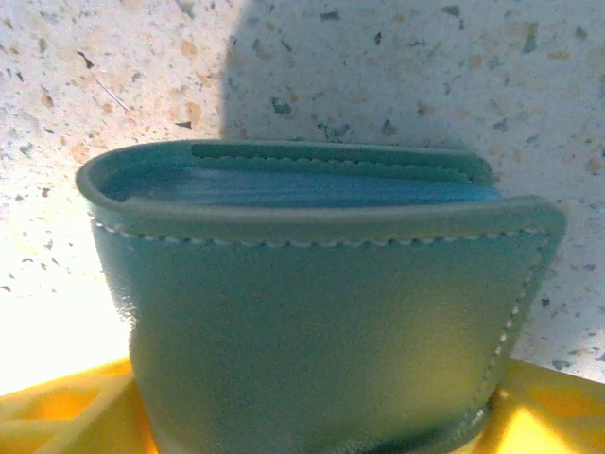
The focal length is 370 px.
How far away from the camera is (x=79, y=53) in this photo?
70 millimetres

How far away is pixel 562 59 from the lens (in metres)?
0.064

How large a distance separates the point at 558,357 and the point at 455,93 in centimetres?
7.2

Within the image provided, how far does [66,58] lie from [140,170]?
0.031m

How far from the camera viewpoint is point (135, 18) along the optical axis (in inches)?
2.64

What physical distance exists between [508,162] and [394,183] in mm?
24

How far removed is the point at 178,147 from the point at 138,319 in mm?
31

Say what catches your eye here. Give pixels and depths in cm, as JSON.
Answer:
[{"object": "card holder", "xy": [321, 323], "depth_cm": 4.8}]

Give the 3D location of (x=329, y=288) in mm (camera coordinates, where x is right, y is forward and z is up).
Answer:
(3, 46, -7)

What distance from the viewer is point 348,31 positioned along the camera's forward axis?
0.213 ft

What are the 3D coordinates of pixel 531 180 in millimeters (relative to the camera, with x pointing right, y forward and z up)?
(46, 74, 10)

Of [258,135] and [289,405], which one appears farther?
[258,135]

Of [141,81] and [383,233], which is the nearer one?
[383,233]

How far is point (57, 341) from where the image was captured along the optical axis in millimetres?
105

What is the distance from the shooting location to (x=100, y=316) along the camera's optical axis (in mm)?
99

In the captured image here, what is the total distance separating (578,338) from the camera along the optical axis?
0.293 feet

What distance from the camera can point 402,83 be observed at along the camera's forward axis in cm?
6.8
